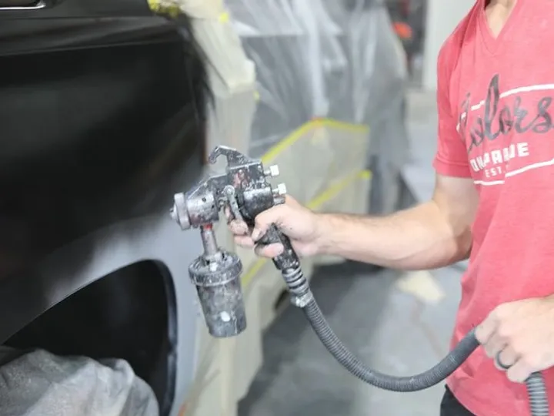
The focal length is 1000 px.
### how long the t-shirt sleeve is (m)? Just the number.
0.25

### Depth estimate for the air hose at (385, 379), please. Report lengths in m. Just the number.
1.79

